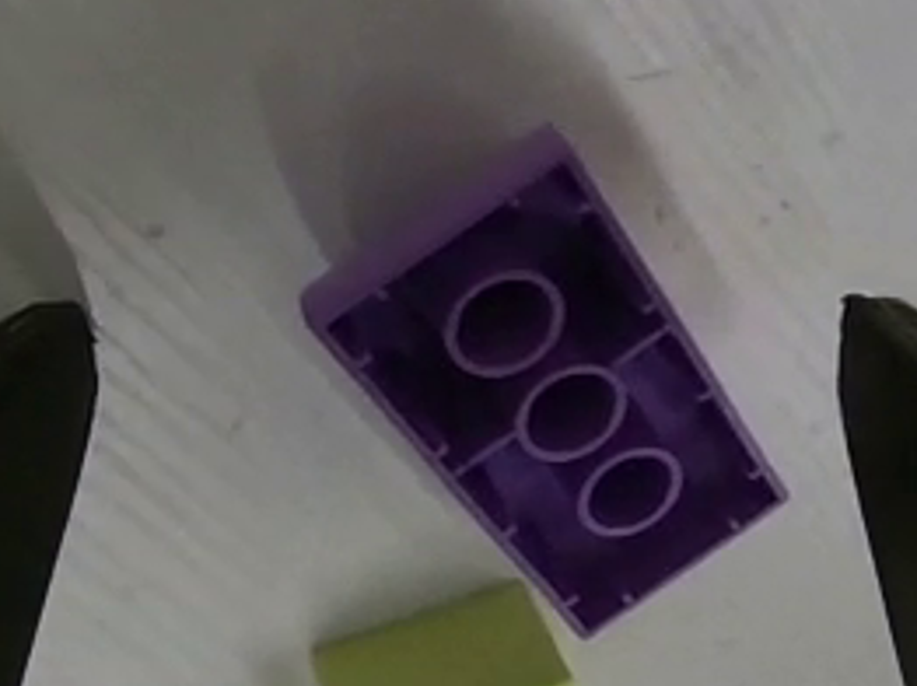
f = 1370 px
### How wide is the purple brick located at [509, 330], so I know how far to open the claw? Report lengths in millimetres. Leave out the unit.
31

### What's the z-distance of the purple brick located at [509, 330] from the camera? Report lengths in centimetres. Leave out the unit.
14.8

